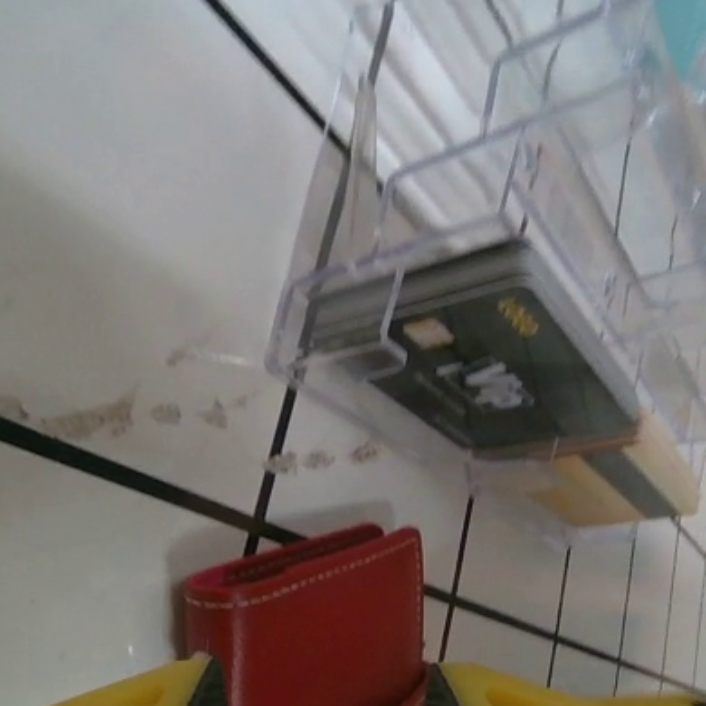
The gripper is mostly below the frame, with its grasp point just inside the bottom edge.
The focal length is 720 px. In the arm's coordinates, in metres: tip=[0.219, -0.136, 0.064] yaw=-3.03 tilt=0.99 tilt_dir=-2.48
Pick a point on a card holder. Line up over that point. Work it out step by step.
Card holder: at (310, 683)
Spot straight below the gripper: (76, 620)
Gap right in the picture ≈ 0.046 m
Gap up in the picture ≈ -0.020 m
Picture right, in the arm's axes = (cos(yaw), sin(yaw)) = (cos(-3.03), sin(-3.03)) = (-0.994, -0.111)
Picture up, in the arm's axes = (-sin(yaw), cos(yaw)) = (0.111, -0.994)
Move = gap right × picture right + gap up × picture up = 0.046 × (-0.994, -0.111) + (-0.020) × (0.111, -0.994) = (-0.048, 0.015) m
New position = tip + move = (0.219, -0.136) + (-0.048, 0.015) = (0.171, -0.121) m
Distance to move = √((-0.048)² + 0.015²) = 0.050 m
Lined up to begin with (within 0.02 m)? 0.050 ≥ 0.02, so no
